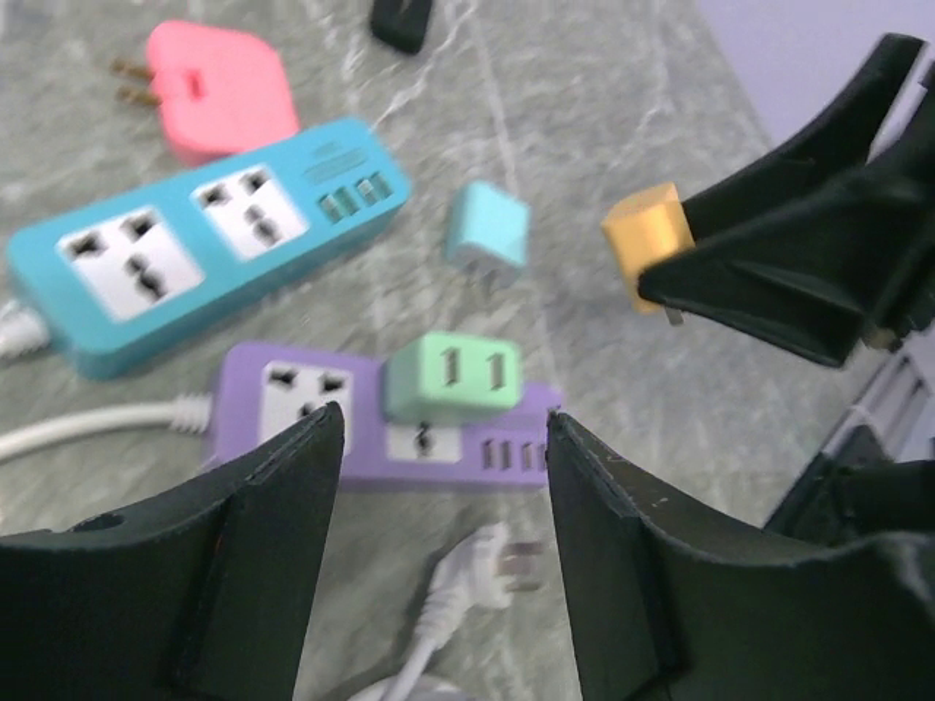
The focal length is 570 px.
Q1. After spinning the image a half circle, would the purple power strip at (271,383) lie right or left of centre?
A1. right

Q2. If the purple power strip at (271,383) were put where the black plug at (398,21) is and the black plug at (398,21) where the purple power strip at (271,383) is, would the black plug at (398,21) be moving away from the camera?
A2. no

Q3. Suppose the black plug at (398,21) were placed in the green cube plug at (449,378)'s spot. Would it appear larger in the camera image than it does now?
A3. yes

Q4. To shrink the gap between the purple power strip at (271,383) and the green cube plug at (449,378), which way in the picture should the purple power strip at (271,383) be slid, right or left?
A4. right

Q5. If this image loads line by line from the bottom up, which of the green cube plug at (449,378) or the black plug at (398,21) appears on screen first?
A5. the green cube plug

